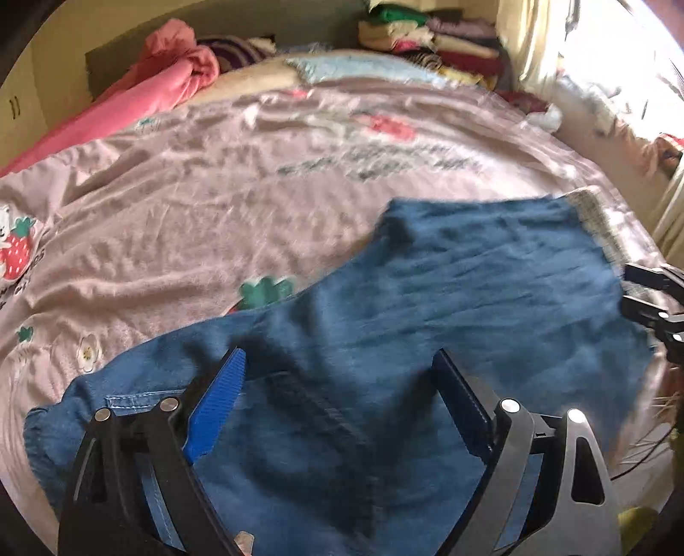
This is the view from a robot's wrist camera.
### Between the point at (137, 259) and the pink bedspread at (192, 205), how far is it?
Around 6.6 cm.

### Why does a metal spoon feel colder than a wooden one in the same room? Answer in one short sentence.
Metal conducts heat away from your hand faster than wood does.

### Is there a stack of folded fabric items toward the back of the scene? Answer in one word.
Yes

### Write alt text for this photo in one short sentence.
Robot grippers reach toward a denim garment spread on a bed, with folded clothes piled in the background.

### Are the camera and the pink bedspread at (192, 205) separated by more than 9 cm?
yes

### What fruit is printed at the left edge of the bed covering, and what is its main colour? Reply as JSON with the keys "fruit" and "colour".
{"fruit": "strawberry", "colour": "red"}

